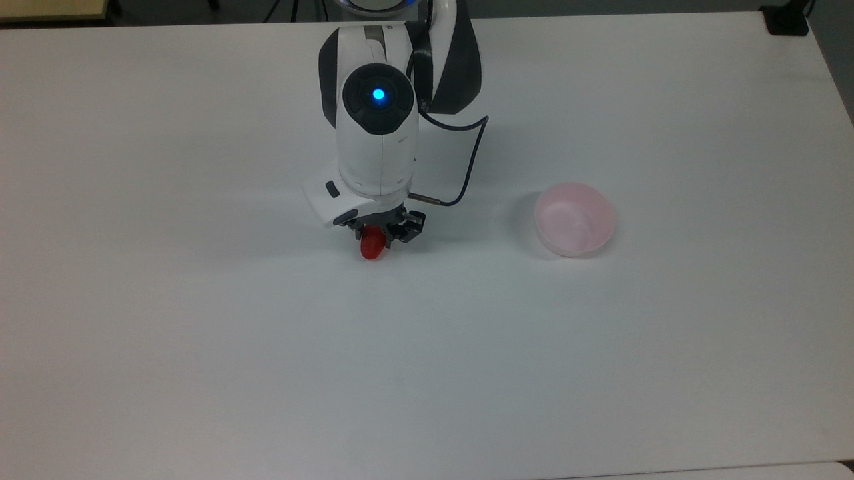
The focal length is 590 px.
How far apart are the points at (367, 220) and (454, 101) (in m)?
0.188
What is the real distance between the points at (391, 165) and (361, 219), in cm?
15.8
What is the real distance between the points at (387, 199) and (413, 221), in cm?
12.2
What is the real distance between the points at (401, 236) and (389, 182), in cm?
19.0
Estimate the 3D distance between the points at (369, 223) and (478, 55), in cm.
24.7
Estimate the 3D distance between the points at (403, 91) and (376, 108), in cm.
3.2
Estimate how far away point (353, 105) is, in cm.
55.9
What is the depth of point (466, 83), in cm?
64.2
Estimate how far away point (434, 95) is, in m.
0.649
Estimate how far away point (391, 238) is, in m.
0.847
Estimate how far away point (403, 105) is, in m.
0.565
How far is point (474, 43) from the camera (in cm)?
64.3
